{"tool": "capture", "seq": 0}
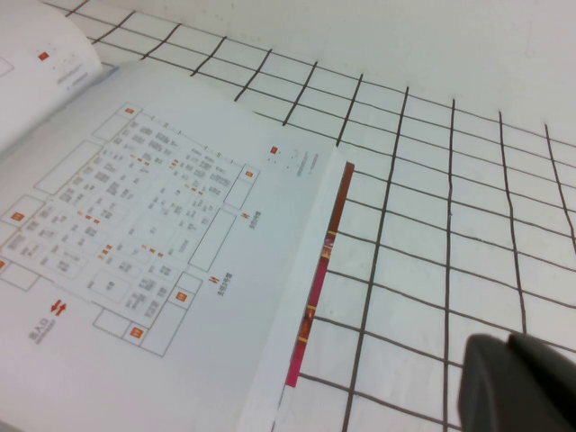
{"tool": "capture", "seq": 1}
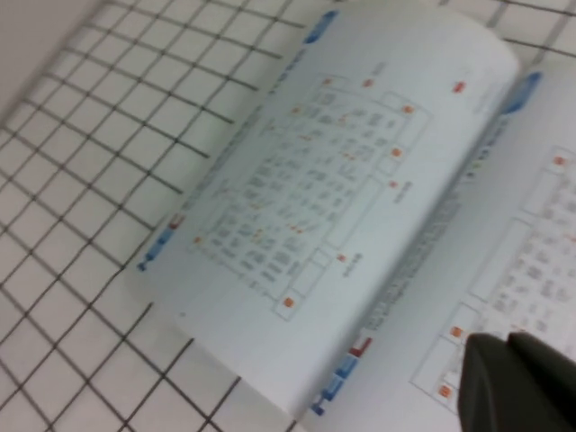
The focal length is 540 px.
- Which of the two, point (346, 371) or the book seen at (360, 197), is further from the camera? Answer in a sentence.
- The book seen at (360, 197) is the farther one.
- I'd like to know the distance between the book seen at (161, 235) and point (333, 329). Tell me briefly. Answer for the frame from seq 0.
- Best guess: 11.3 cm.
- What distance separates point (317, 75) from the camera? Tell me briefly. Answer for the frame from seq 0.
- About 54.8 cm.
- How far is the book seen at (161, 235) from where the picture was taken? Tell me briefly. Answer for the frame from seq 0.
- About 31.9 cm.
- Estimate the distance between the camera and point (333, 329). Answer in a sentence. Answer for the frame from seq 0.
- Its depth is about 30.6 cm.
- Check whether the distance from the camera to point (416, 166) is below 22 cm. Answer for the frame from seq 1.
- no
